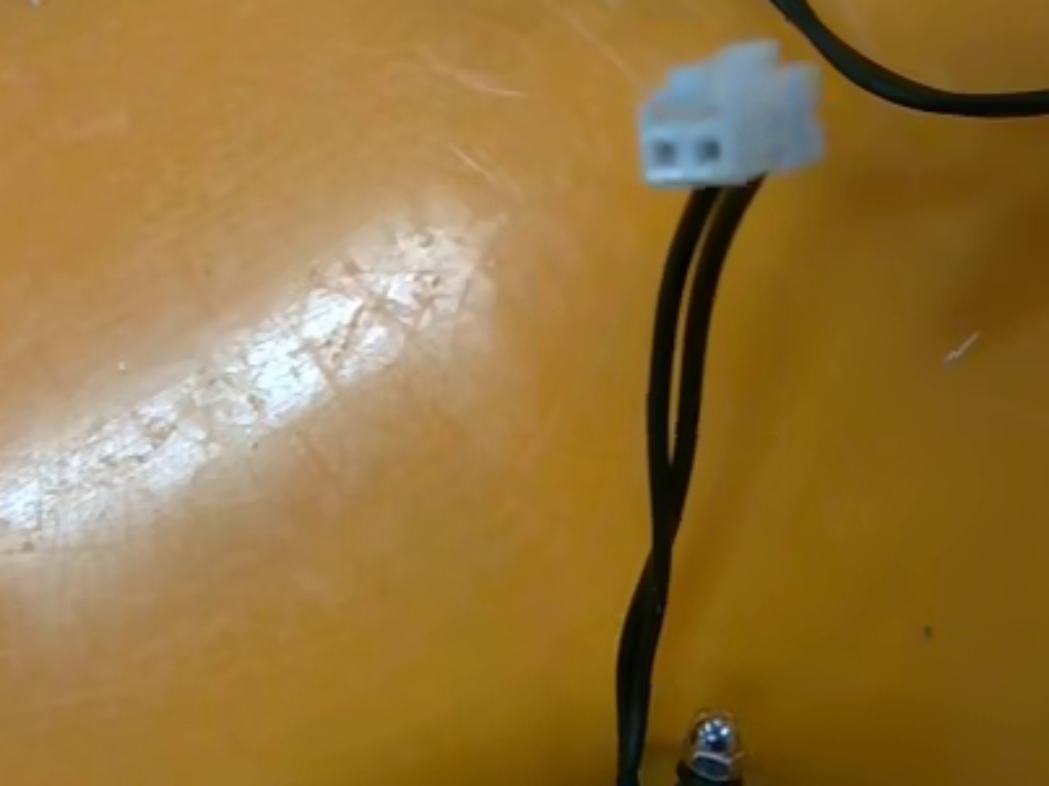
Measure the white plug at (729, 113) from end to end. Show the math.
Actual span ≈ 1.6 cm
Endpoints: (638, 119), (812, 108)
Span in the image = √((812 − 638)² + (119 − 108)²) = 174 px
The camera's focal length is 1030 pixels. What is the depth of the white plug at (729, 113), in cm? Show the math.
Distance from the camera = focal length × actual span / span in the image = 1030 × 1.6 / 174 = 9.5 cm
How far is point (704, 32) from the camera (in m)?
0.09
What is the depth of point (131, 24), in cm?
9.6
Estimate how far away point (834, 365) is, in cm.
9.6
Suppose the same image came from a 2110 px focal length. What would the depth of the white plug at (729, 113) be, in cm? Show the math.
Distance from the camera = focal length × actual span / span in the image = 2110 × 1.6 / 174 = 19.4 cm
